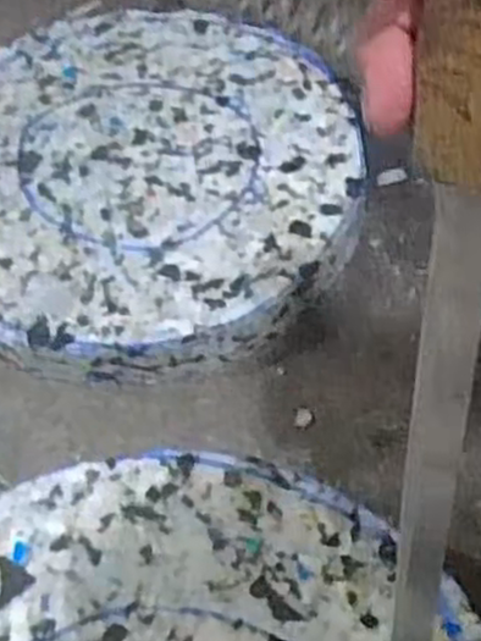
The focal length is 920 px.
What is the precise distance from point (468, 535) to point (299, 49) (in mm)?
390

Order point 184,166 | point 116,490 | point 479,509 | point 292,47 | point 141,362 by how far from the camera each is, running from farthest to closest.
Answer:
point 292,47, point 184,166, point 141,362, point 479,509, point 116,490

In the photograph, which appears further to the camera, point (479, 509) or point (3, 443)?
point (3, 443)

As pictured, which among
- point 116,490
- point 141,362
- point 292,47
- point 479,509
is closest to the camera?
point 116,490

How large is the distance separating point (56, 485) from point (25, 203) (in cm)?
25.1

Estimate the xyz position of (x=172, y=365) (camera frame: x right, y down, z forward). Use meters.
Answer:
(-0.042, 0.028, 0.581)

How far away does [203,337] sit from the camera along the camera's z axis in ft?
1.86

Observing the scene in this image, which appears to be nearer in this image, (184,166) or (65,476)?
(65,476)

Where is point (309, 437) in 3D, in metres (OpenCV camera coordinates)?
(0.042, 0.071, 0.559)

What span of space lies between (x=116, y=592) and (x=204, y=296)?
216mm

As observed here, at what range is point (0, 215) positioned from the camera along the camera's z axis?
2.071ft

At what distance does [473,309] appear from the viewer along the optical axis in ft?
0.89

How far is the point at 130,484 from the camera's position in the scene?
1.459 ft

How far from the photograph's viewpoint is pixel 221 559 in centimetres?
41.7

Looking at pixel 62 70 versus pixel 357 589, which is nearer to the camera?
pixel 357 589

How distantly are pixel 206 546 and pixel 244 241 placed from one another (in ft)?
0.78

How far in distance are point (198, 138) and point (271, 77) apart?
0.08 metres

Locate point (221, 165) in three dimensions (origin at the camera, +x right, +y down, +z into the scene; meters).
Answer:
(-0.012, -0.105, 0.641)

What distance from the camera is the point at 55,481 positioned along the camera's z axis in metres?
0.45

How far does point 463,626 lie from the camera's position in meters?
0.39

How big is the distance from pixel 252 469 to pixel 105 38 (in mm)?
421

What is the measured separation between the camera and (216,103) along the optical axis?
0.68 m

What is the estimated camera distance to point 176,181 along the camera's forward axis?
63.5 centimetres
